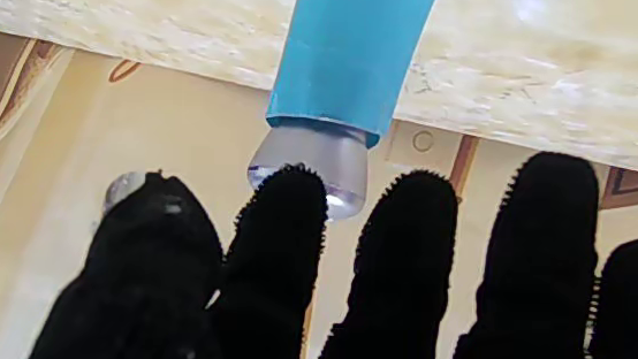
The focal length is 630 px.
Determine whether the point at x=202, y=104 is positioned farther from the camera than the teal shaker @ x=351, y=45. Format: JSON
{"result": true}
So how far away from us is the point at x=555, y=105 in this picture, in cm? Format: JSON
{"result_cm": 31.3}
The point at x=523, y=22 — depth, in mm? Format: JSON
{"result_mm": 238}
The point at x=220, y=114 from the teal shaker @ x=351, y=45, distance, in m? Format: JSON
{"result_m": 0.309}
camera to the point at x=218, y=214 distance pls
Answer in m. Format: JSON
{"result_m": 0.460}
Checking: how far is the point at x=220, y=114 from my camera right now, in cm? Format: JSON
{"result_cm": 48.2}
